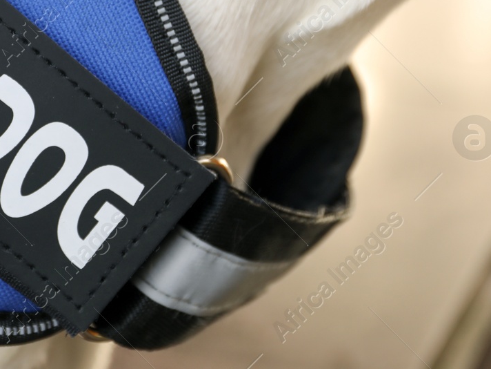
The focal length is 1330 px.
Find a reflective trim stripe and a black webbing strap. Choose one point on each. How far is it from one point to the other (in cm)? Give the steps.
Reflective trim stripe: pixel (203, 276), depth ≈ 32.3 cm
Black webbing strap: pixel (247, 224), depth ≈ 32.6 cm
Difference in the image plane ≈ 1.7 cm
Depth difference = 32.6 - 32.3 = 0.3 cm
Distance = √(difference in the image plane² + depth difference²) = √(1.7² + 0.3²) = 1.7 cm
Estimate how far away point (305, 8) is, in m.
0.34
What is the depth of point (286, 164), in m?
0.40
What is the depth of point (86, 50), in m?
0.32
